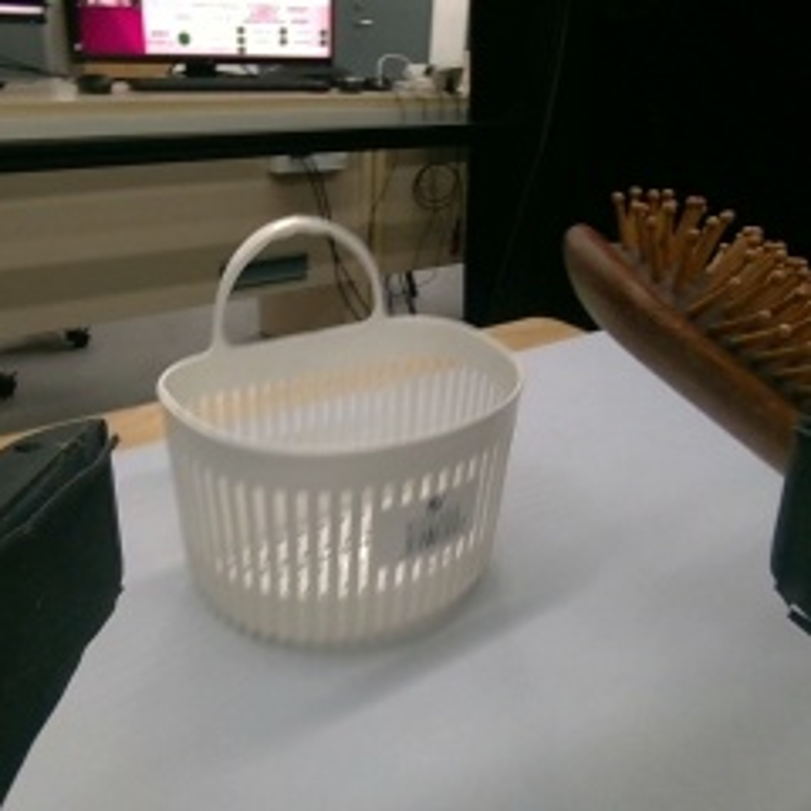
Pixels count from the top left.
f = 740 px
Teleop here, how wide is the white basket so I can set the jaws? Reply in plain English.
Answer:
Measured across, the white basket comes to 0.162 meters.
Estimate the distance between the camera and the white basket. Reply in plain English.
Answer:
Along the camera's viewing axis, the white basket is 0.381 meters out.
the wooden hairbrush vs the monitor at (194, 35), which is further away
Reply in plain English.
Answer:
Given the wooden hairbrush and the monitor at (194, 35), the farther one from the lens is the monitor.
